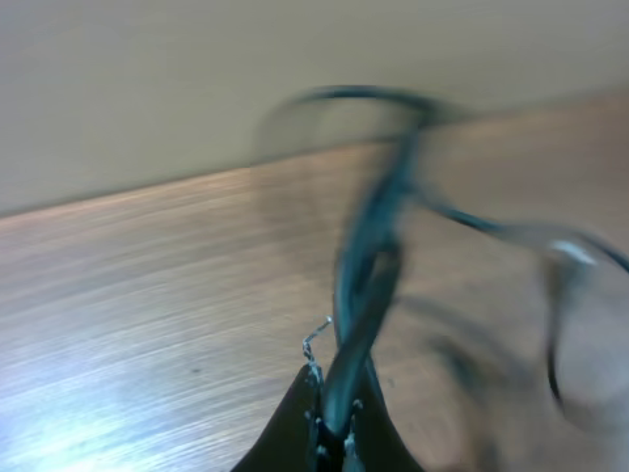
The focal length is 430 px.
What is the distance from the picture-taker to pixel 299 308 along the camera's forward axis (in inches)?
14.88

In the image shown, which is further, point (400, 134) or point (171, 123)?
point (400, 134)

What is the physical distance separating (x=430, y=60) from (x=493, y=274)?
20.6 cm

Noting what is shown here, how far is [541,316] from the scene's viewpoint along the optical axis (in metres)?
0.36

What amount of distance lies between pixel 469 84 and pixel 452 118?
1.85 inches

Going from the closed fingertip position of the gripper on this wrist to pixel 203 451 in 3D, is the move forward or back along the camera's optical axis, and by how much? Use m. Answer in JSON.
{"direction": "forward", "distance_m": 0.234}

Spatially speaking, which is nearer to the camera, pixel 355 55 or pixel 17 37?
pixel 17 37

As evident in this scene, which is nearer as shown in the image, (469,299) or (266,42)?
(266,42)

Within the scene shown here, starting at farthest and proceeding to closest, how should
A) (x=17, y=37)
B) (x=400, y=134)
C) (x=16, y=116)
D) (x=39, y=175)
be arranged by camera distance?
(x=400, y=134), (x=39, y=175), (x=16, y=116), (x=17, y=37)

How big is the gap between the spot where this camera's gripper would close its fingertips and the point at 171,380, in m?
0.30

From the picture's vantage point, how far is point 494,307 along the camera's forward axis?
14.46 inches

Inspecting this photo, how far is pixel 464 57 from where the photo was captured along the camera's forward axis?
39.2cm

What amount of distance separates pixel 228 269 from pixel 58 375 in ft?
0.54

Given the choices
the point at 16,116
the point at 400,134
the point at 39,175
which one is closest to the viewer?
the point at 16,116

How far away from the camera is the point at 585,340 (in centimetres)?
34.9

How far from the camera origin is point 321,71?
373mm

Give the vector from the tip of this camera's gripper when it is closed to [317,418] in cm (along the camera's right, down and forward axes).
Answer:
(-0.3, -0.2, -2.0)

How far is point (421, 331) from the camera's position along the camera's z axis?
362mm

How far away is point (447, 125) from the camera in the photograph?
466mm

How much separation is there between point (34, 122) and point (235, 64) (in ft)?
0.56

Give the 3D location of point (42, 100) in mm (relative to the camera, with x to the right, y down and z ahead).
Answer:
(-211, -106, 339)

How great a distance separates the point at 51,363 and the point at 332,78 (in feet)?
1.14

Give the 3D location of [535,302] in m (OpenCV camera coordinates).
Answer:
(0.197, 0.059, 0.368)

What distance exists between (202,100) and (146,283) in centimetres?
17.3

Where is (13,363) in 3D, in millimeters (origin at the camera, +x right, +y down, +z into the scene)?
(-255, 109, 370)

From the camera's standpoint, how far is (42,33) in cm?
29.5

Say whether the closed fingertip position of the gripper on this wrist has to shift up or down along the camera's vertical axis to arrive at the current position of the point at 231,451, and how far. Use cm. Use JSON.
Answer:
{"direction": "down", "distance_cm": 13.2}
